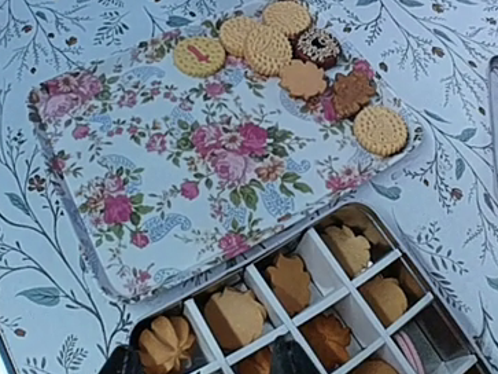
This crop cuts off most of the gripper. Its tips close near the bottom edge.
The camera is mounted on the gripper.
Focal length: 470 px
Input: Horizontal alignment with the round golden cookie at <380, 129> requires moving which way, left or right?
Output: right
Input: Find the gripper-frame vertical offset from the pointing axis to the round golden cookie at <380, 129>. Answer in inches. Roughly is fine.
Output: down: 3 inches
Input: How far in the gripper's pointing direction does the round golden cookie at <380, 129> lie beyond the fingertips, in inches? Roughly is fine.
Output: 11 inches
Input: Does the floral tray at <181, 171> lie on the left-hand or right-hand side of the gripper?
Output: left
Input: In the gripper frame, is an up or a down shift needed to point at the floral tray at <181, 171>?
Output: down
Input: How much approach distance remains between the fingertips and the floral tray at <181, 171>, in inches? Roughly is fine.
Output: 10 inches
